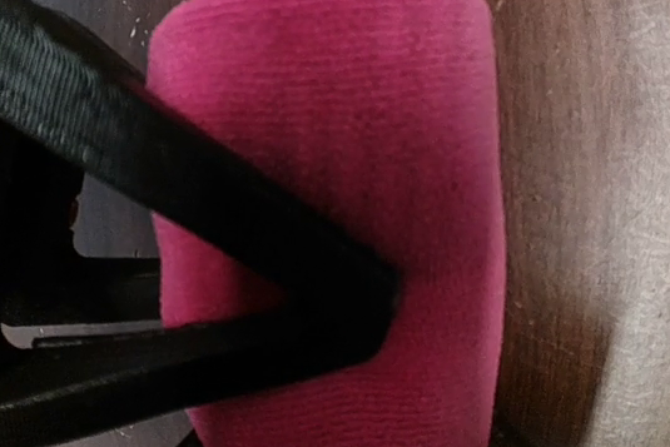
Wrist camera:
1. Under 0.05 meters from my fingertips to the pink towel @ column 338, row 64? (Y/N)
N.
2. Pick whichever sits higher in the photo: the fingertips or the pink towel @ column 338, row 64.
The pink towel @ column 338, row 64.
